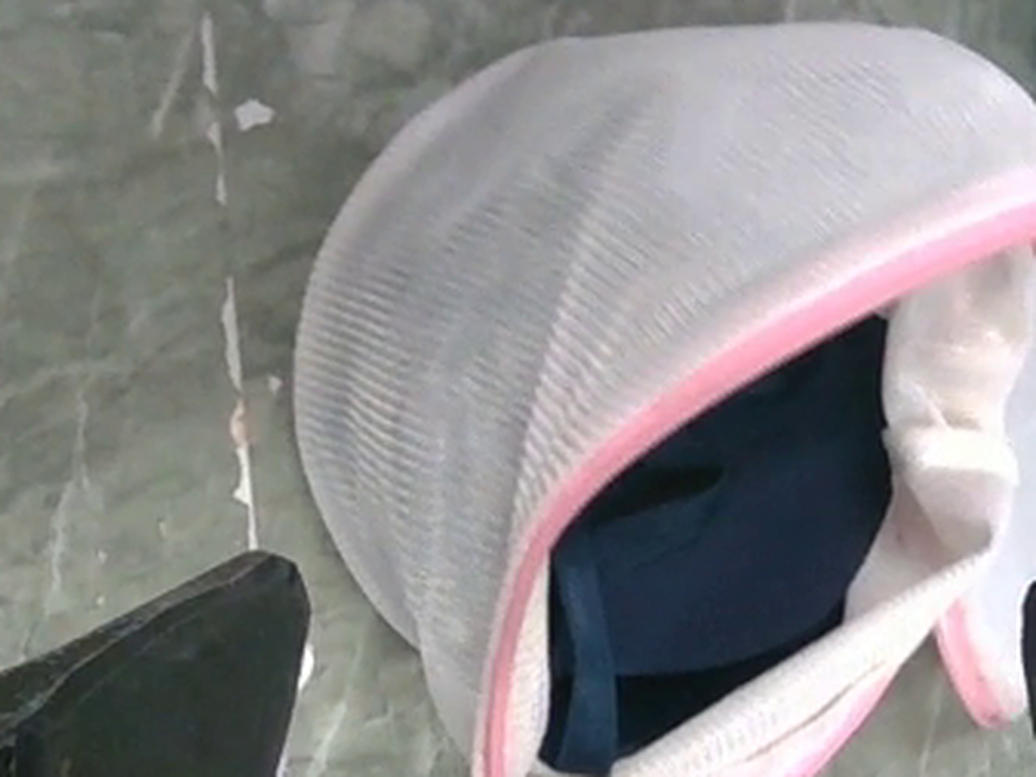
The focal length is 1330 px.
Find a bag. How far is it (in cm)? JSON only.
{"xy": [684, 195], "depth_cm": 23.9}
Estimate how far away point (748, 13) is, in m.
0.390
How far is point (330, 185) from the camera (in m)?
0.308
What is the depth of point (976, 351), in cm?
31.3
